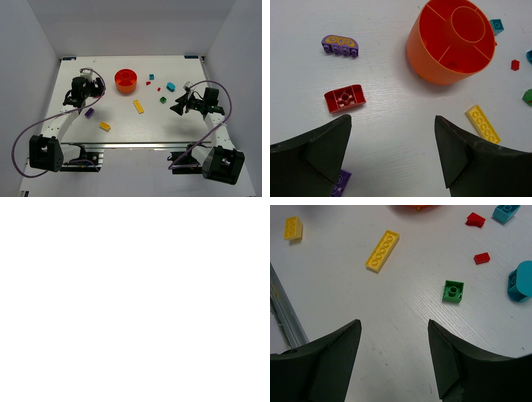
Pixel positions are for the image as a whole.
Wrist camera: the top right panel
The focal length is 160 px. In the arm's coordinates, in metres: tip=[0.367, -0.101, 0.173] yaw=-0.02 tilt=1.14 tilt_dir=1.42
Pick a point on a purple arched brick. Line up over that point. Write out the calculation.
Purple arched brick: pixel (340, 45)
Spot straight below the gripper: (372, 128)
Error right in the image ≈ -0.066 m
Error up in the image ≈ 0.139 m
Image right, in the arm's axes = (cos(yaw), sin(yaw)) = (cos(-0.02), sin(-0.02)) = (1.000, -0.020)
Image up, in the arm's axes = (-sin(yaw), cos(yaw)) = (0.020, 1.000)
Move = error right · image right + error up · image up = -0.066 · (1.000, -0.020) + 0.139 · (0.020, 1.000) = (-0.063, 0.140) m
Target = tip + move = (0.367, -0.101) + (-0.063, 0.140) = (0.304, 0.039) m
Length of the move = √((-0.063)² + 0.140²) = 0.154 m
Lined up before moving (within 0.02 m)? 0.154 ≥ 0.02, so no
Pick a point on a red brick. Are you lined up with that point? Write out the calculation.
Red brick: pixel (344, 99)
Spot straight below the gripper: (372, 128)
Error right in the image ≈ -0.052 m
Error up in the image ≈ 0.045 m
Image right, in the arm's axes = (cos(yaw), sin(yaw)) = (cos(-0.02), sin(-0.02)) = (1.000, -0.020)
Image up, in the arm's axes = (-sin(yaw), cos(yaw)) = (0.020, 1.000)
Move = error right · image right + error up · image up = -0.052 · (1.000, -0.020) + 0.045 · (0.020, 1.000) = (-0.051, 0.046) m
Target = tip + move = (0.367, -0.101) + (-0.051, 0.046) = (0.316, -0.055) m
Length of the move = √((-0.051)² + 0.046²) = 0.069 m
Lined up (within 0.02 m)? 0.069 ≥ 0.02, so no
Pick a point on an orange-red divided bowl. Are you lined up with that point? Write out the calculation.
Orange-red divided bowl: pixel (452, 41)
Spot straight below the gripper: (372, 128)
Error right in the image ≈ 0.108 m
Error up in the image ≈ 0.131 m
Image right, in the arm's axes = (cos(yaw), sin(yaw)) = (cos(-0.02), sin(-0.02)) = (1.000, -0.020)
Image up, in the arm's axes = (-sin(yaw), cos(yaw)) = (0.020, 1.000)
Move = error right · image right + error up · image up = 0.108 · (1.000, -0.020) + 0.131 · (0.020, 1.000) = (0.111, 0.129) m
Target = tip + move = (0.367, -0.101) + (0.111, 0.129) = (0.478, 0.028) m
Length of the move = √(0.111² + 0.129²) = 0.170 m
Lined up (within 0.02 m)? 0.170 ≥ 0.02, so no
